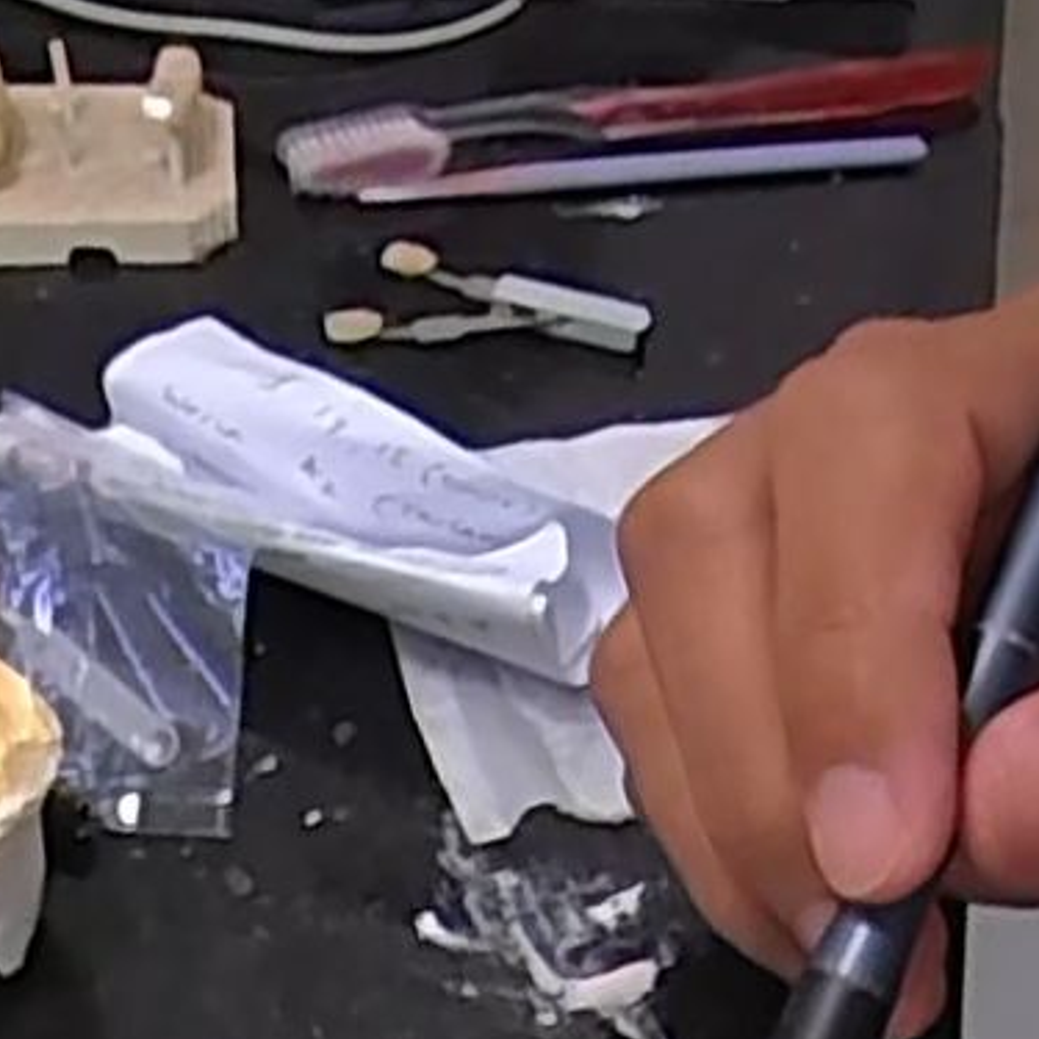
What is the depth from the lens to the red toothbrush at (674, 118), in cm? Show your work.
Opposite edges: (281, 167), (980, 96)
Physical size across the line of sight ≈ 17.5 cm
Apparent size = √((980 - 281)² + (167 - 96)²) = 703 px
Focal length ≈ 1820 px
Depth = focal length × physical size / apparent size = 1820 × 17.5 / 703 = 45.3 cm
